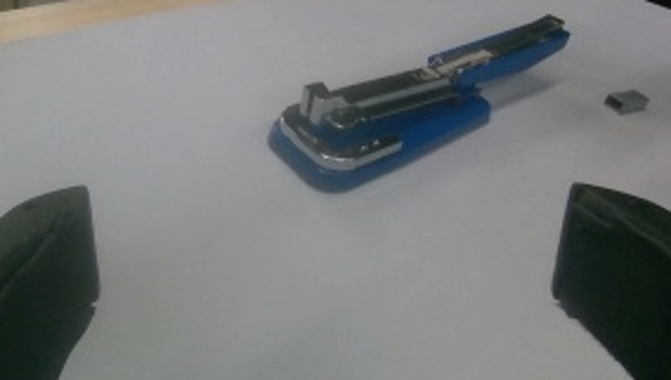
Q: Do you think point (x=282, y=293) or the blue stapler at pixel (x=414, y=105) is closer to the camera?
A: Should be point (x=282, y=293).
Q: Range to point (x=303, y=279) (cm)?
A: Approximately 20.8 cm.
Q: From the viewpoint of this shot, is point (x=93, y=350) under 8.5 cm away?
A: no
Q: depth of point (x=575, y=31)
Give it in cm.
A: I'd say 44.7 cm.
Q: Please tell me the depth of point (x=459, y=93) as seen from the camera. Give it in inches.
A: About 11.9 in.
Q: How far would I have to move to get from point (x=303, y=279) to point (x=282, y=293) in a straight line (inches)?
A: It comes to 0.5 in.
